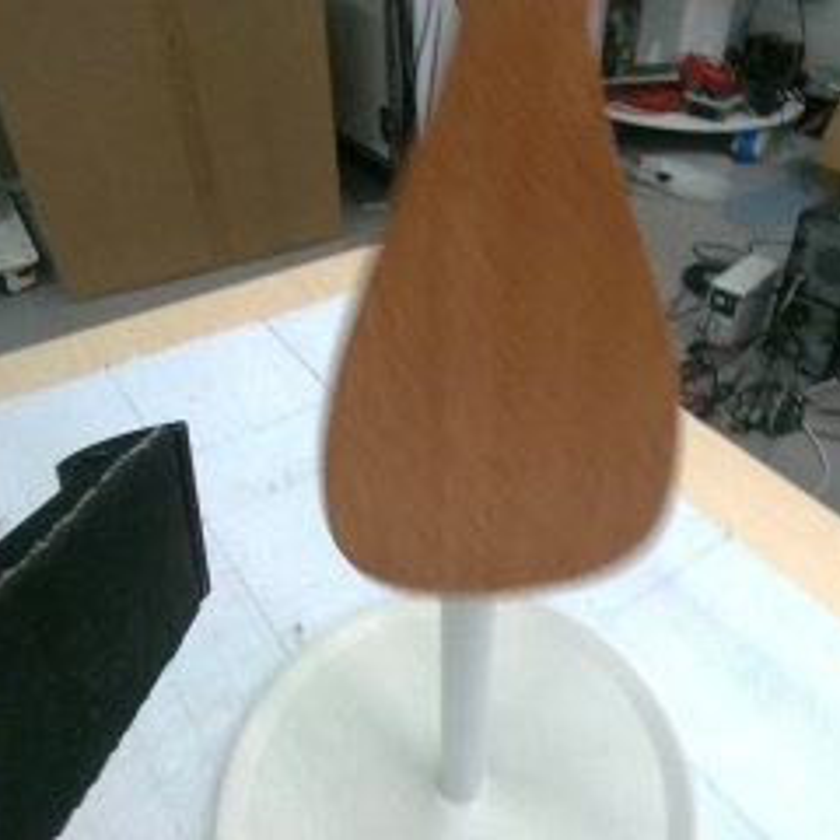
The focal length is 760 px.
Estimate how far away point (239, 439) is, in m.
0.528
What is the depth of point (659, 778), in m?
0.338
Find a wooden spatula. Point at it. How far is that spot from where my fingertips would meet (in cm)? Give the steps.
Where the fingertips would meet: at (543, 463), depth ≈ 11.2 cm
Wooden spatula: at (502, 425), depth ≈ 15.3 cm
Forward = object depth - fingertip depth = 15.3 - 11.2 = 4.1 cm
Right of the fingertips ≈ -0.5 cm
Down from the fingertips ≈ -0.5 cm
Distance = sqrt(forward^2 + right^2 + down^2) = sqrt(4.1^2 + (-0.5)^2 + (-0.5)^2) = 4.2 cm
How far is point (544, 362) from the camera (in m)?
0.145
